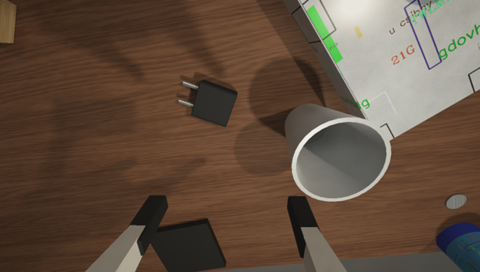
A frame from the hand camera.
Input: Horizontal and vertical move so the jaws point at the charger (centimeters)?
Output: left by 2 cm and up by 3 cm
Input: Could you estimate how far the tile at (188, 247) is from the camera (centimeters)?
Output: approx. 28 cm
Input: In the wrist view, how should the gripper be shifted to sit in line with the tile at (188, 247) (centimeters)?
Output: left by 7 cm and down by 19 cm
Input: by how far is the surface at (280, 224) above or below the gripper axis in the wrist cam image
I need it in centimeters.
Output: down by 15 cm
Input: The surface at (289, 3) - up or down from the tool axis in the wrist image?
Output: up
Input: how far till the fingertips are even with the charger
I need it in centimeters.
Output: approx. 11 cm
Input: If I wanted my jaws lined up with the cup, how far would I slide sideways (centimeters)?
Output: right by 10 cm
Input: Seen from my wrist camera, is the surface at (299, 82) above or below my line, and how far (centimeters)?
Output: up by 4 cm
